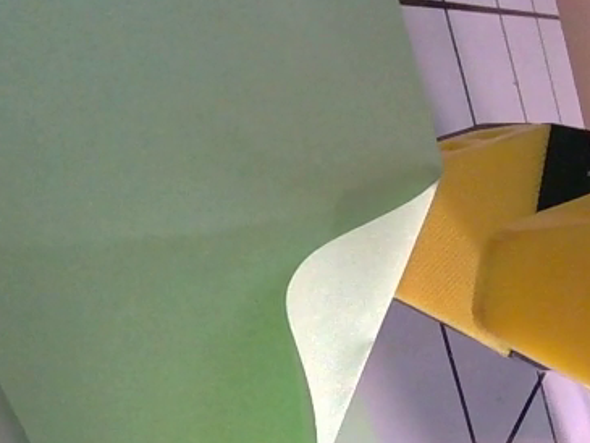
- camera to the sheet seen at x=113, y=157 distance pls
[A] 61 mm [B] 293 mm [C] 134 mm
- [C]
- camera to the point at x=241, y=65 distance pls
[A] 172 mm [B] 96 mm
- [A]
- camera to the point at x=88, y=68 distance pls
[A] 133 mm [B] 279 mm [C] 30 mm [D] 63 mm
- [A]
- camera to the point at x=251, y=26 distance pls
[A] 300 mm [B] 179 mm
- [B]
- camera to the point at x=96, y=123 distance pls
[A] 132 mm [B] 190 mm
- [A]
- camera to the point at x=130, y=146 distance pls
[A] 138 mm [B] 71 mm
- [A]
